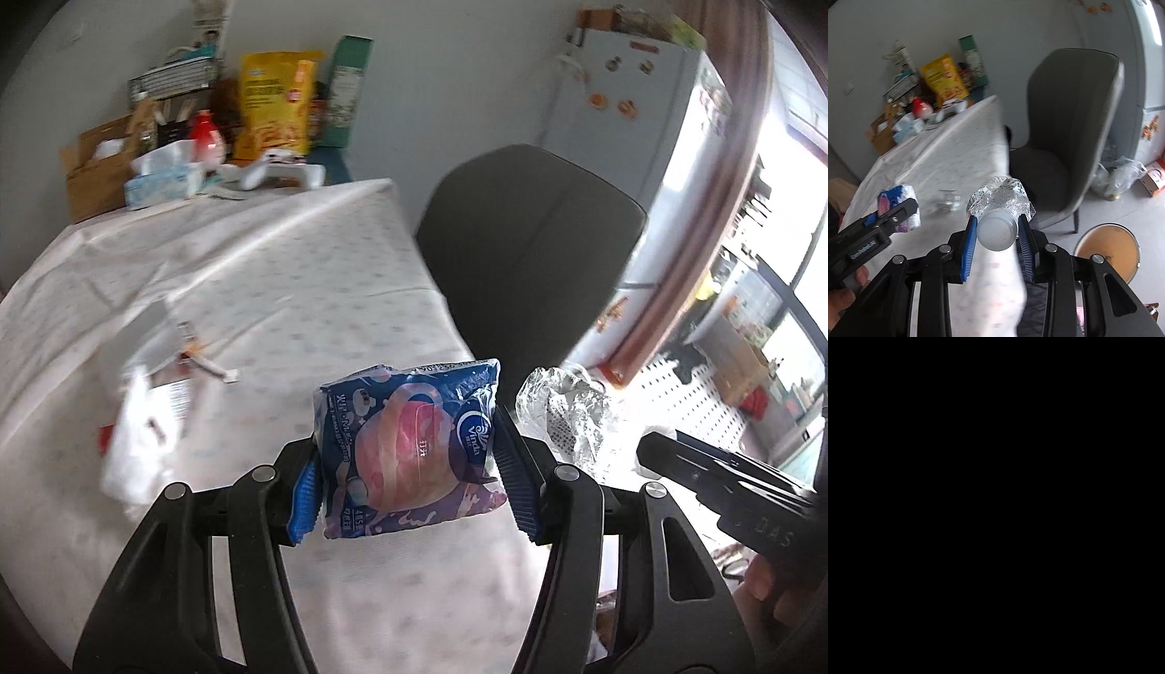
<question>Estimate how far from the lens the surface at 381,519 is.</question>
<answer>Depth: 8.8 cm.</answer>
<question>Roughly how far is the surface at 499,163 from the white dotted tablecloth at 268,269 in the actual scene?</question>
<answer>Approximately 52.8 cm.</answer>
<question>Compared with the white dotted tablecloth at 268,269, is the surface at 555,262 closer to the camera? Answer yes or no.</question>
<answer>No.</answer>
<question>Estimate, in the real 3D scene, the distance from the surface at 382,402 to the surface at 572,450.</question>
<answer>11.8 cm</answer>
